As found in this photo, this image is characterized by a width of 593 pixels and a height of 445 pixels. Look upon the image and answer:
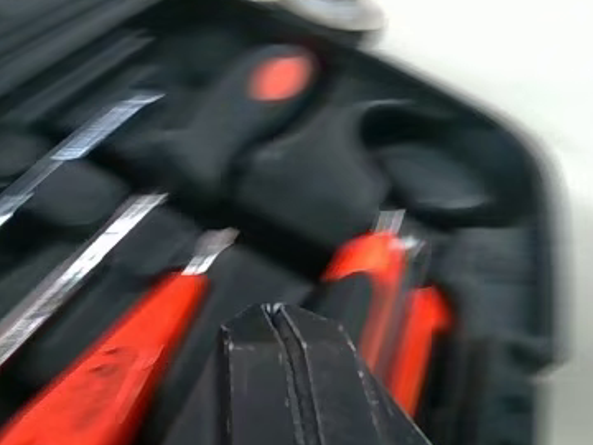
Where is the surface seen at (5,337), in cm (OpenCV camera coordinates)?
(-5.2, 2.0, 11.0)

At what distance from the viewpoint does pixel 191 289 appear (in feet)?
0.418

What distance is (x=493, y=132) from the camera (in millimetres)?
202

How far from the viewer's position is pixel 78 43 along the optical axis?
0.177m

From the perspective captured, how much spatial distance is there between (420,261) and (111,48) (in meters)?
0.107

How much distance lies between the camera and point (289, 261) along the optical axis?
0.156 m

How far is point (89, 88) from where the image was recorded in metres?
0.175

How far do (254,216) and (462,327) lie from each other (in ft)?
0.180

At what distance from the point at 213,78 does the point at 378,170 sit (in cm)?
5.6

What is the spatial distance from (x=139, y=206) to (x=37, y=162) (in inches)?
1.03

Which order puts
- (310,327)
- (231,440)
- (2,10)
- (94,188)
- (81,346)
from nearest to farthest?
(231,440), (310,327), (81,346), (94,188), (2,10)

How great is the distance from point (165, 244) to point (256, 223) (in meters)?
0.030

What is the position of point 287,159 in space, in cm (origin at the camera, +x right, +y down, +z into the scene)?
(-0.3, -1.6, 17.4)

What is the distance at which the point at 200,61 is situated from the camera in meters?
0.205

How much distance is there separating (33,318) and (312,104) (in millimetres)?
113

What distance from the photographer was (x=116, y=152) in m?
0.158

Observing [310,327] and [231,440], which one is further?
[310,327]

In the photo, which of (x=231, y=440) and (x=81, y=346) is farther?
(x=81, y=346)

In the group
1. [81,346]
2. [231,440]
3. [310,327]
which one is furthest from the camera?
[81,346]

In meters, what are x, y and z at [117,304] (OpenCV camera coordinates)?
(-0.035, 0.016, 0.124)

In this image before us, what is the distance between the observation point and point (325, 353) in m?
0.076

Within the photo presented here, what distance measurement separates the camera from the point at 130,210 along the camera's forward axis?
0.471ft

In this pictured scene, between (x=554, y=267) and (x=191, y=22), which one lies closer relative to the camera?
(x=554, y=267)
